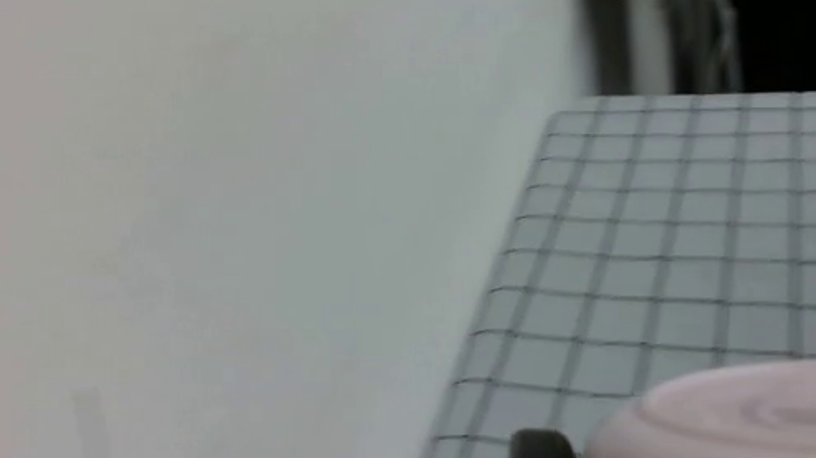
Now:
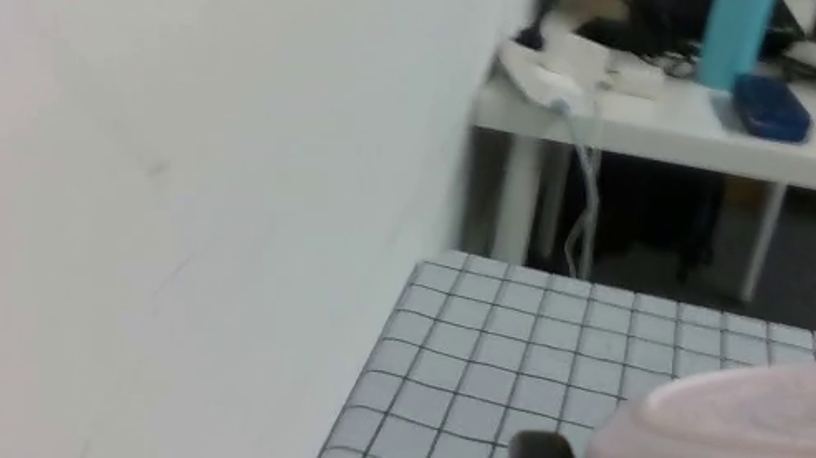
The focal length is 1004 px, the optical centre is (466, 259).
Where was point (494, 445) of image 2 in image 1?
[661, 259]
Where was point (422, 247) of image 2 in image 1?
[551, 97]
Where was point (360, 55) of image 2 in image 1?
out of view
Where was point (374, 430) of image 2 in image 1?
[534, 271]
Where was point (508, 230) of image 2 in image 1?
[645, 78]
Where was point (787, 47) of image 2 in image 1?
out of view
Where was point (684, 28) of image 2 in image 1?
out of view
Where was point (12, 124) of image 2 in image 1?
out of view
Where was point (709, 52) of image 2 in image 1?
out of view
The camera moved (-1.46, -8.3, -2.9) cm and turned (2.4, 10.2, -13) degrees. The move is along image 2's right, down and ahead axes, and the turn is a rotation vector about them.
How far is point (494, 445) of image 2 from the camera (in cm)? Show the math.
Same point in image 1: (661, 259)
Lens distortion: small
Corrected for the turn = (661, 259) rotated by (-2.4, -10.2, 13) degrees = (472, 324)
Parallax in y = 324 - 445 = -121 px
Pixels from centre = 324 - 259 = 65 px
Depth = (focal length × move down - pixels from centre × move ahead) / parallax = (1004 × (-8.3) - 65 × (-2.9)) / (-121) = (-8333.2 - (-188.5)) / (-121) = -8144.7 / (-121) = 67.3 cm
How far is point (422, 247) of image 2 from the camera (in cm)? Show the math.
Same point in image 1: (551, 97)
Lens distortion: small
Corrected for the turn = (551, 97) rotated by (-2.4, -10.2, 13) degrees = (403, 143)
Parallax in y = 143 - 247 = -104 px
Pixels from centre = 143 - 259 = -116 px
Depth = (focal length × move down - pixels from centre × move ahead) / parallax = (1004 × (-8.3) - (-116) × (-2.9)) / (-104) = (-8333.2 - 336.4) / (-104) = -8669.6 / (-104) = 83.4 cm
